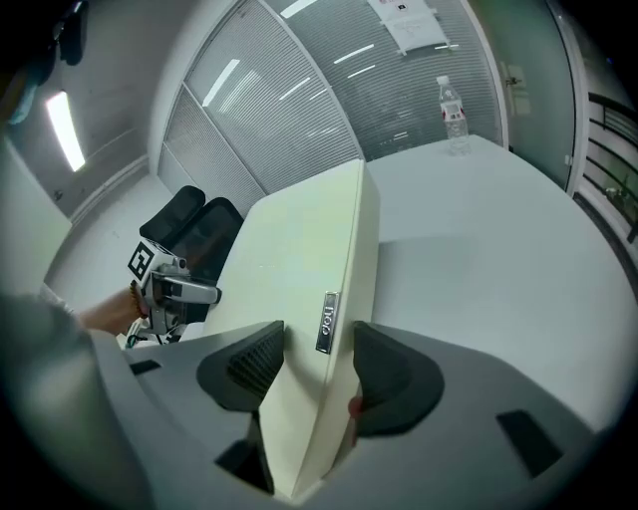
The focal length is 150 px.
The spot at (x=336, y=341) has a depth from the camera of 3.4 inches.
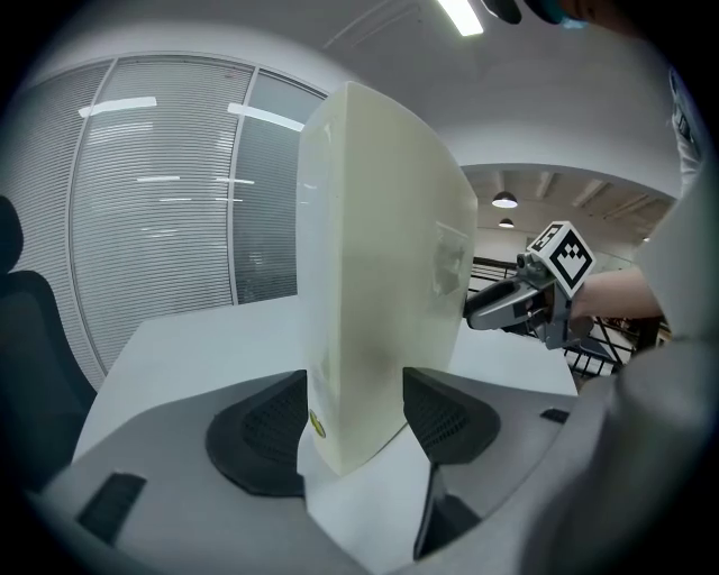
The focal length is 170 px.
The spot at (x=316, y=203) has a depth from the camera of 3.0 inches.
